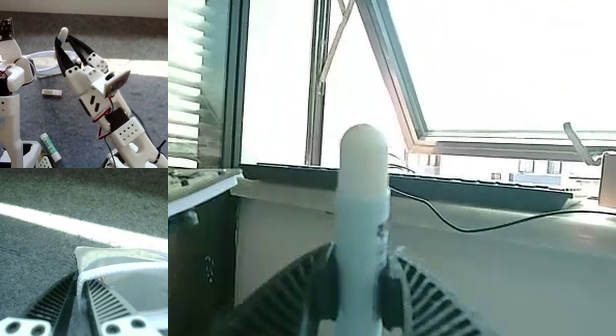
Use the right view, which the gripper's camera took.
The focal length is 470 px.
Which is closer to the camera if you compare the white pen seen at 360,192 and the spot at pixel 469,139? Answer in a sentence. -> Comparing the white pen seen at 360,192 with the spot at pixel 469,139, the nearer to the camera is the white pen seen at 360,192.
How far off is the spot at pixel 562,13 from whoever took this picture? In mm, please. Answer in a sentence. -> The photo places the spot at pixel 562,13 at a depth of 780 mm.
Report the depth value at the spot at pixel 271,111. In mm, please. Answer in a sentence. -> Judging by eye, the spot at pixel 271,111 is 801 mm from the camera.
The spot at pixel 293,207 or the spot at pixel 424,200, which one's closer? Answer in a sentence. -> Checking the spot at pixel 424,200 against the spot at pixel 293,207, the one with less depth is the spot at pixel 424,200.
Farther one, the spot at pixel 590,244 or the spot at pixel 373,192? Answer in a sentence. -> Between the spot at pixel 590,244 and the spot at pixel 373,192, the greater distance from the camera belongs to the spot at pixel 590,244.
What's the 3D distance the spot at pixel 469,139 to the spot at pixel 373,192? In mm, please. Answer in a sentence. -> The spot at pixel 373,192 lies at a distance from the spot at pixel 469,139 of about 885 mm.
